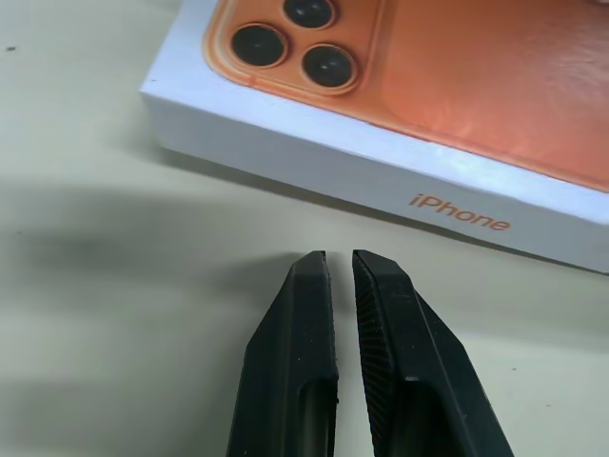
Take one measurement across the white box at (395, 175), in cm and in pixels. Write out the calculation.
Physical size ≈ 12.7 cm
Endpoints: (157, 57), (579, 266)
Apparent size = √((579 - 157)² + (266 - 57)²) = 471 px
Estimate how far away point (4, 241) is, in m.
0.096
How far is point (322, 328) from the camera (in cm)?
6.5
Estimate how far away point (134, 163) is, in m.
0.107
